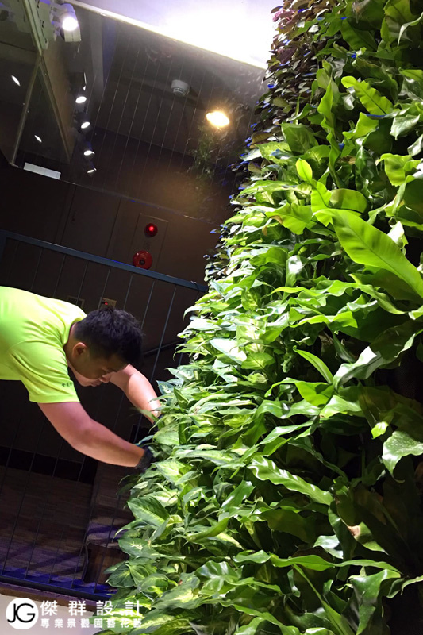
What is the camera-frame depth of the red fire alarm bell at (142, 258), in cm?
403.1
